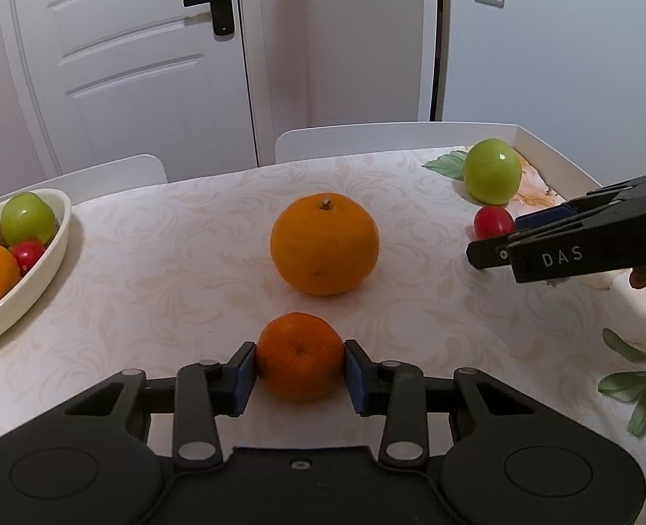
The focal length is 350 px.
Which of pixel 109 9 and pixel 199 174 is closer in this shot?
pixel 109 9

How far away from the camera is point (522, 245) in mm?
141

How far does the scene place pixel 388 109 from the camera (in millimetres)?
472

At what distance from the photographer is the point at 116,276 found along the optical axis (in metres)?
0.214

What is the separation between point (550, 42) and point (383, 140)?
1.050 feet

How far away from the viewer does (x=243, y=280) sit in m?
0.211

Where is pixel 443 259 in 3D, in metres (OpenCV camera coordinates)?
(0.079, -0.002, 0.223)

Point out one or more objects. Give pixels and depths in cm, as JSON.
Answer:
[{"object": "small tangerine", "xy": [300, 356], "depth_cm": 13.2}]

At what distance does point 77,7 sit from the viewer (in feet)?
2.203

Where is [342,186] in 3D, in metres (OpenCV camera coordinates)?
(0.017, -0.064, 0.292)

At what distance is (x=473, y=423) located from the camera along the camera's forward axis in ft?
0.231

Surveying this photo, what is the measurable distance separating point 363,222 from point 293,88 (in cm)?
104.0

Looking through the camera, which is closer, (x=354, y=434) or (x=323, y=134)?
(x=354, y=434)

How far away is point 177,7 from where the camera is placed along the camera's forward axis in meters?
0.789

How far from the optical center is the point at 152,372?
160 mm

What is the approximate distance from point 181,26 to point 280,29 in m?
0.309

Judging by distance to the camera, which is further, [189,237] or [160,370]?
[189,237]

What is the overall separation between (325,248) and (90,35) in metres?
1.173
